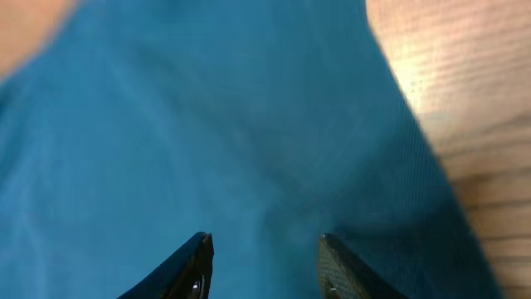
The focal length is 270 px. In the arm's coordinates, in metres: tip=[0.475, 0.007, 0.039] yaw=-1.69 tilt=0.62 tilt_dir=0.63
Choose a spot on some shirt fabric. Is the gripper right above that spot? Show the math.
Shirt fabric: at (207, 124)
Where the gripper would land: (304, 218)
Gap right in the image ≈ -0.063 m
Gap up in the image ≈ 0.050 m
Image right, in the arm's axes = (cos(yaw), sin(yaw)) = (cos(-1.69), sin(-1.69)) = (-0.119, -0.993)
Image up, in the arm's axes = (-sin(yaw), cos(yaw)) = (0.993, -0.119)
Move = gap right × image right + gap up × image up = -0.063 × (-0.119, -0.993) + 0.050 × (0.993, -0.119) = (0.057, 0.057) m
Goal = tip + move = (0.475, 0.007) + (0.057, 0.057) = (0.532, 0.064) m
Distance to move = √(0.057² + 0.057²) = 0.081 m
Lined up (within 0.02 m)? 0.081 ≥ 0.02, so no
